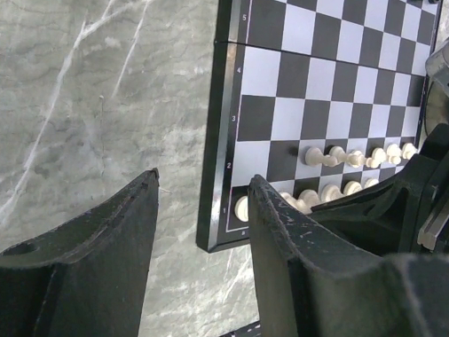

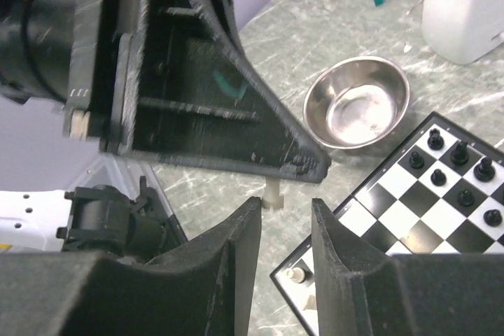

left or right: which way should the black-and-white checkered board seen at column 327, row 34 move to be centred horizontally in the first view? Left.
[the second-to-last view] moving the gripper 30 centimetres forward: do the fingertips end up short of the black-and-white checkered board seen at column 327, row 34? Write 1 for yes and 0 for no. 0
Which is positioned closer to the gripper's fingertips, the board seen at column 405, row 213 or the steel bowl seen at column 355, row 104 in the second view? The board.
